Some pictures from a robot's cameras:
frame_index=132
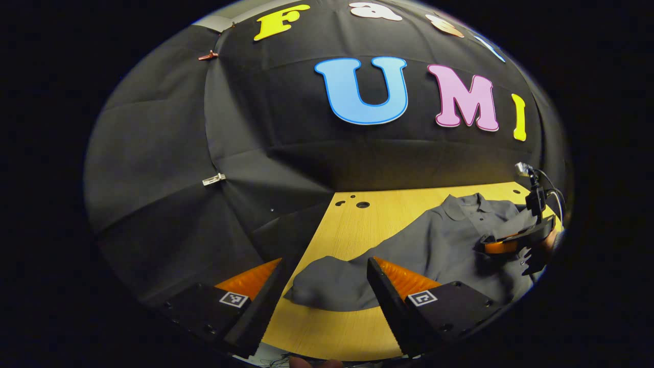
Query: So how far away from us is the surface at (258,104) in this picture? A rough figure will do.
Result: roughly 54 cm
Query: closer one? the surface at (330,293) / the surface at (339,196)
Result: the surface at (330,293)
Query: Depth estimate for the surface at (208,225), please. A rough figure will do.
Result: roughly 48 cm
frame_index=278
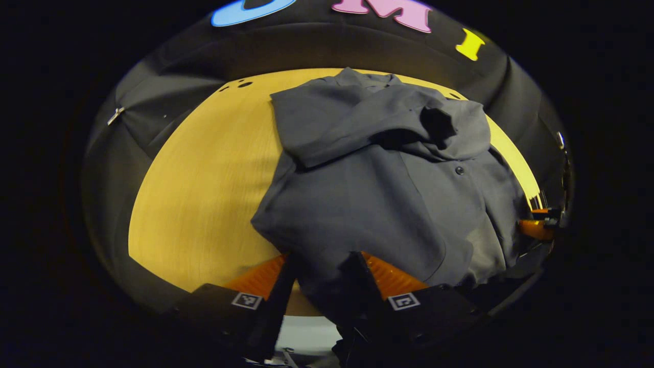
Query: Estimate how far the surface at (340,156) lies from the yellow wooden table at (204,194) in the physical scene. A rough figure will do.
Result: roughly 18 cm
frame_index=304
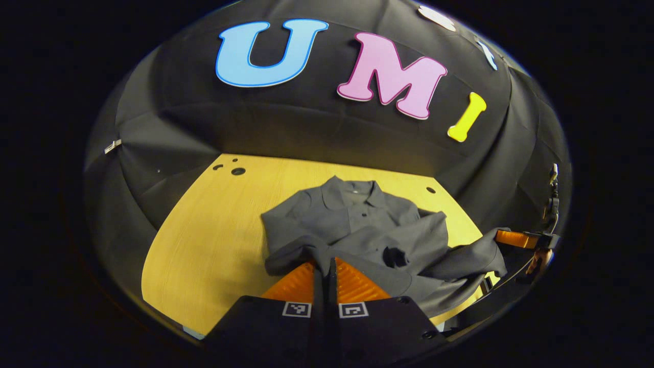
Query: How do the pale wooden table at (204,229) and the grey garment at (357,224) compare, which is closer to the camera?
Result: the pale wooden table
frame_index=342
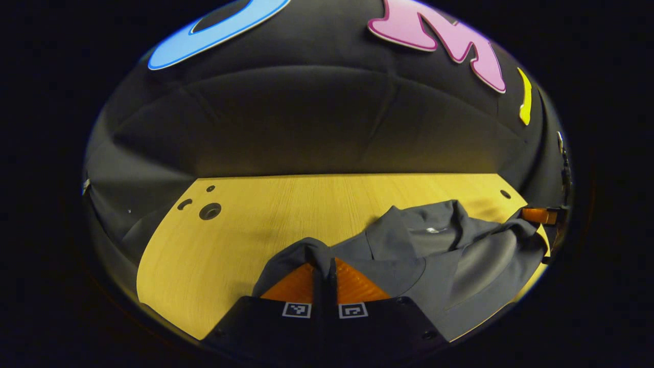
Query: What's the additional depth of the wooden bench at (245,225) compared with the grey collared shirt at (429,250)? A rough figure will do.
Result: roughly 5 cm
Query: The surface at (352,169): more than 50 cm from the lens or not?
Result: no
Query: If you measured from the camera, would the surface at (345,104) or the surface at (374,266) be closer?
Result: the surface at (374,266)
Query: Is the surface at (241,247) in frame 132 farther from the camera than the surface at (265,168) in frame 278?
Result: yes
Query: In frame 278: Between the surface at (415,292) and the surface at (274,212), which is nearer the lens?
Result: the surface at (415,292)
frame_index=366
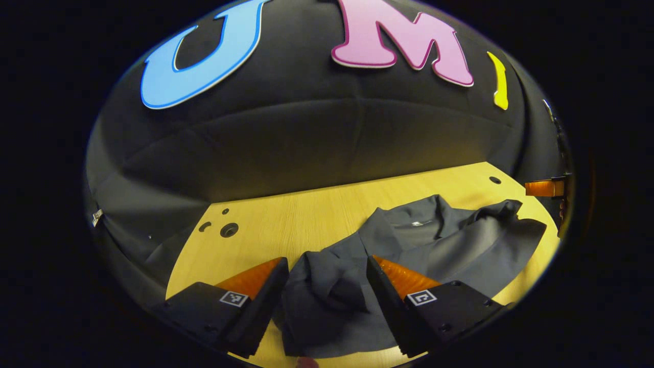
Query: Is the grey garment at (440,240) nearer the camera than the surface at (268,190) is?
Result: yes
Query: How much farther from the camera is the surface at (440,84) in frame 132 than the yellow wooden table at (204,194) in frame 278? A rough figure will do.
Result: 20 cm
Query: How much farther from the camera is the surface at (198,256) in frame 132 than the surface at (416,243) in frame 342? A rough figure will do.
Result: 20 cm
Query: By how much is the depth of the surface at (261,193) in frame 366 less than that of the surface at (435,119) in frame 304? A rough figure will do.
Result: 7 cm
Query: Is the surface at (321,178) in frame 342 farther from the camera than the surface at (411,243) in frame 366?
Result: yes
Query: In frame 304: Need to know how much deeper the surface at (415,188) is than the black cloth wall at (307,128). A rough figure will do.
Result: roughly 12 cm
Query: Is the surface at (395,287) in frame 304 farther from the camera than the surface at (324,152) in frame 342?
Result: no
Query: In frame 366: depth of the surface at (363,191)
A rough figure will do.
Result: roughly 41 cm
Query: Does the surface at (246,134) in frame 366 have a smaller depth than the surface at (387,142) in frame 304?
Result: yes
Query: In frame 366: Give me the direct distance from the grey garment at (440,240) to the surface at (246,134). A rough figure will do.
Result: roughly 44 cm
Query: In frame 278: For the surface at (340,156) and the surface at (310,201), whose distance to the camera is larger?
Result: the surface at (340,156)
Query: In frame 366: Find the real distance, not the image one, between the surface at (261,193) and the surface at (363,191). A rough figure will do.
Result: roughly 27 cm
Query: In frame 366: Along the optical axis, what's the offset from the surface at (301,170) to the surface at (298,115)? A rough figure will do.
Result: roughly -11 cm
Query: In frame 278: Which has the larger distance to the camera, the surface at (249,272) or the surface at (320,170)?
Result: the surface at (320,170)
